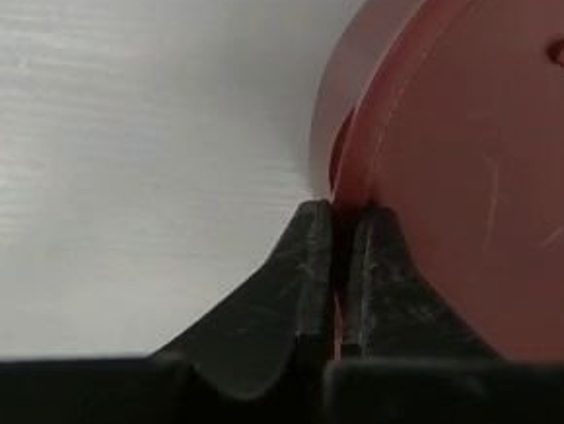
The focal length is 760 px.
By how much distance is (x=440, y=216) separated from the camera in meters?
0.15

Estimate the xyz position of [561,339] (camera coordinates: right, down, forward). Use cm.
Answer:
(6.0, 2.8, 16.2)

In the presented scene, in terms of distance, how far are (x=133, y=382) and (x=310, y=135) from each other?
222 mm

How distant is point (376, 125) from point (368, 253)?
1.14 inches

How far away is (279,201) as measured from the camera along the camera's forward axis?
10.35 inches

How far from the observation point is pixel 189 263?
26.8cm

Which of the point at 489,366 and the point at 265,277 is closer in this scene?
the point at 489,366

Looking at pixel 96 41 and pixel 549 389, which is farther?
pixel 96 41

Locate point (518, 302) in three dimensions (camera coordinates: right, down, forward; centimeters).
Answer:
(5.0, 1.9, 15.8)

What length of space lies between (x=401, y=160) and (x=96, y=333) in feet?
0.54

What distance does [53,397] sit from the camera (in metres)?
0.04

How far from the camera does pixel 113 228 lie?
0.26 metres

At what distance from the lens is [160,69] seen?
0.24m

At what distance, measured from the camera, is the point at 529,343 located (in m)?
0.16

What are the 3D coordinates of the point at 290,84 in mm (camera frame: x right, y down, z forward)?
(3, -42, 248)

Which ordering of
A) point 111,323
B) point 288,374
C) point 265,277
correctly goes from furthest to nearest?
1. point 111,323
2. point 265,277
3. point 288,374

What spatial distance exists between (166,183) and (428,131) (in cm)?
13.2

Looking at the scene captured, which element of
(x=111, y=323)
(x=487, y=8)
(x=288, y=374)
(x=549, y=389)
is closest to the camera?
(x=549, y=389)

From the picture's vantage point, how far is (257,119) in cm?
25.1

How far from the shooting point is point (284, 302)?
9.7cm

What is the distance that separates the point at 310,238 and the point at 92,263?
157 mm

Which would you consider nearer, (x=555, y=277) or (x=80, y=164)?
(x=555, y=277)

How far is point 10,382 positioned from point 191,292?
9.35 inches
